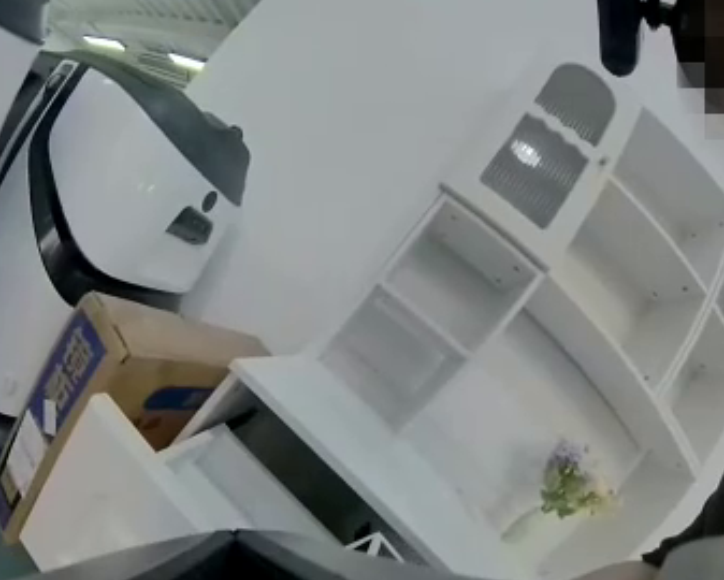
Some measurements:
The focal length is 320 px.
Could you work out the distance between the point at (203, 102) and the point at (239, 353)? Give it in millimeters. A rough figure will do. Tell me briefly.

1122 mm

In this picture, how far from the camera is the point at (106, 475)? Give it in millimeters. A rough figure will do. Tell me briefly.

Looks like 138 mm.

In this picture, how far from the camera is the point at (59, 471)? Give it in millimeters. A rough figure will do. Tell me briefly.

Somewhere near 140 mm.

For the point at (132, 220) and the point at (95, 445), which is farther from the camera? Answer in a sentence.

The point at (132, 220) is further away.

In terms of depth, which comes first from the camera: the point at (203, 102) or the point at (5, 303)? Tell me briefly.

The point at (5, 303), by the look of it.

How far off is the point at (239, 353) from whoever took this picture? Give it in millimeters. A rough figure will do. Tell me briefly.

Roughly 687 mm.

